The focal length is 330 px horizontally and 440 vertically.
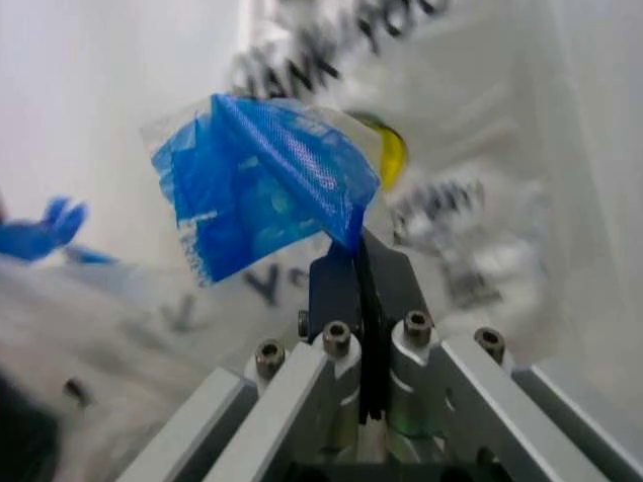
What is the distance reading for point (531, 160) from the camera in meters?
0.274

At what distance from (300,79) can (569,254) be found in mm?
269

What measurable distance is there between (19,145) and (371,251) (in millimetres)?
754

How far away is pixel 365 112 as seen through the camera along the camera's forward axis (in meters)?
0.322

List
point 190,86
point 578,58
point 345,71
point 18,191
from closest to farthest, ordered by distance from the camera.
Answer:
point 578,58, point 345,71, point 190,86, point 18,191

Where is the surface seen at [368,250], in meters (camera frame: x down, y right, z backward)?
(0.003, 0.017, -0.122)

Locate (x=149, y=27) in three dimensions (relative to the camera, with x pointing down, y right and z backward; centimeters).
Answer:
(-20.3, -21.9, -41.3)

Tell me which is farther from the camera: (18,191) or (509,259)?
(18,191)

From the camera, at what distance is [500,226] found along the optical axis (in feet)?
0.970

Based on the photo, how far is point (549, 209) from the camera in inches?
10.95

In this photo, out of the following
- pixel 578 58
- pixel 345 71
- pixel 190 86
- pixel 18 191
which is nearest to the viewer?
pixel 578 58

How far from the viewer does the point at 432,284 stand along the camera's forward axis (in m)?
0.323

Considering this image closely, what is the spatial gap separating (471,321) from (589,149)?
14.3 centimetres

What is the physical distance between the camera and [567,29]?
253 mm

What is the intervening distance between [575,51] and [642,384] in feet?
0.738

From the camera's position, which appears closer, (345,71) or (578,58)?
(578,58)

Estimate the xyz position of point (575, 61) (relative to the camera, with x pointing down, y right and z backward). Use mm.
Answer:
(-105, 197, -256)

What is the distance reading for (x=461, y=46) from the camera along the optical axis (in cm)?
26.8

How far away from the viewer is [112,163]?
1.644 feet

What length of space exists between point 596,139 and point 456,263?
0.130m

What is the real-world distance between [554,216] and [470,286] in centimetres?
8.1

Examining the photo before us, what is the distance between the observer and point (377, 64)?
0.996ft
